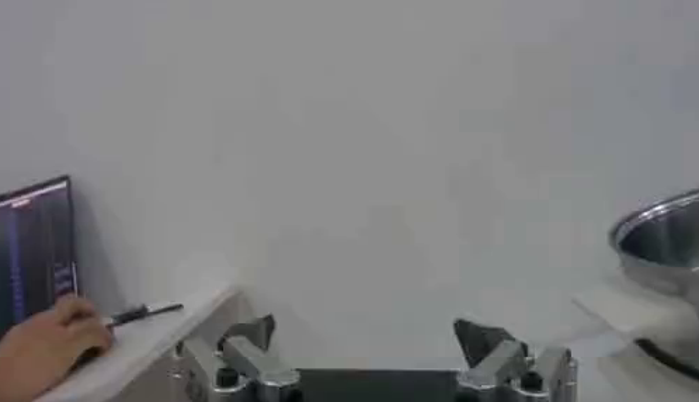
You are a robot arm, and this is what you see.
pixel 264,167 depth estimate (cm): 73.8
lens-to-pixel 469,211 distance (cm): 69.3
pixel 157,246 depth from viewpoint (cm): 78.7
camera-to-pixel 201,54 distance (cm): 73.3
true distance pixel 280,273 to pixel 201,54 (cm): 37.1
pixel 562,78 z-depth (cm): 64.7
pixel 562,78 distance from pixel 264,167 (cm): 45.5
